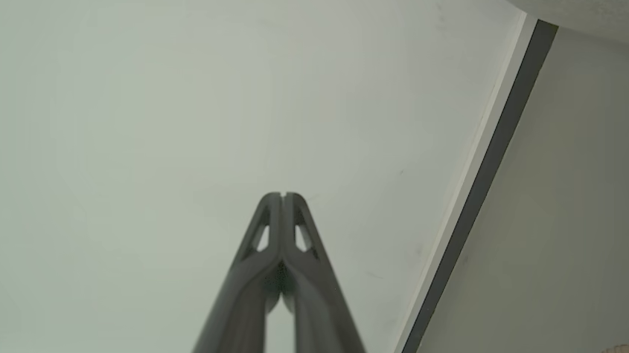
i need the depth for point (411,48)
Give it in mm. 602 mm.
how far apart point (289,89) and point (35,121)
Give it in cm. Around 44 cm, point to point.
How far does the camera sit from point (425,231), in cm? Point (425,231) sits about 79 cm away.
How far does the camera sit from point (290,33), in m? Its depth is about 0.57 m.
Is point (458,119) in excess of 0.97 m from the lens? no
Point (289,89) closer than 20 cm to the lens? no
